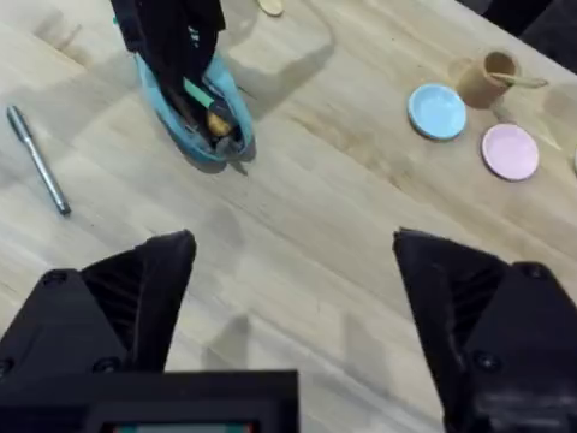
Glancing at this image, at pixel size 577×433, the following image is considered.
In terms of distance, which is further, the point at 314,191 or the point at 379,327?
the point at 314,191

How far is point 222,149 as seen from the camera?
49.4 cm

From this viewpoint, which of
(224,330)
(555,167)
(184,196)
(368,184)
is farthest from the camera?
(555,167)

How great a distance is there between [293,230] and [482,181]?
259 mm

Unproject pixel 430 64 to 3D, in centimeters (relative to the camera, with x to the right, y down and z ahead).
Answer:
(19.8, -21.2, 60.8)

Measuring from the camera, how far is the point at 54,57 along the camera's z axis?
21.05 inches

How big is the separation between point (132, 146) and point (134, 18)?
195 mm

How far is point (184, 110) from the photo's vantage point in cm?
45.0

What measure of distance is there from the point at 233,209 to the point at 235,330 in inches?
5.35

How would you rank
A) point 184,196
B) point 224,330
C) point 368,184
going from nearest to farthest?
point 224,330 < point 184,196 < point 368,184

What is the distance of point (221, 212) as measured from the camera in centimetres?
51.2

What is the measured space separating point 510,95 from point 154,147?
1.598ft

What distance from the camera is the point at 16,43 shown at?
0.53 meters

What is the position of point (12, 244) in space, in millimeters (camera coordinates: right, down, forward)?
(-294, 30, 471)

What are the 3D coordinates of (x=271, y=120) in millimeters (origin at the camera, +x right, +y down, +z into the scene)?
(-22, -121, 552)

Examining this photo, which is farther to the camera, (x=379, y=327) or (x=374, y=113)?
(x=374, y=113)

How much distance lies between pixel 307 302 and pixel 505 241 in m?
0.27

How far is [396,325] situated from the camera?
505 mm

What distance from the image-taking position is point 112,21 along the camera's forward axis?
55.9 cm

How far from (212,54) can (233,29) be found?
0.17 metres

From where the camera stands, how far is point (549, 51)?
1750 millimetres

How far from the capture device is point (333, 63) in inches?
23.10
